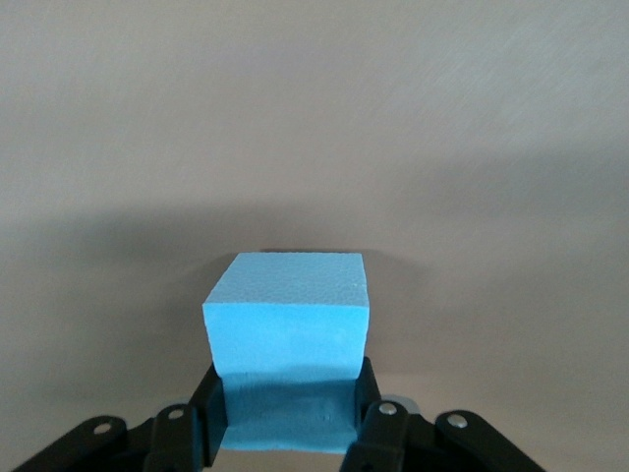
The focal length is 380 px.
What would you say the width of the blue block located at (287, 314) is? 2.0 in or so.
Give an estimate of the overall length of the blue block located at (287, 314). I'd say 2.9 in.
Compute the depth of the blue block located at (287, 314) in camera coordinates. I'd estimate 4.8 in.
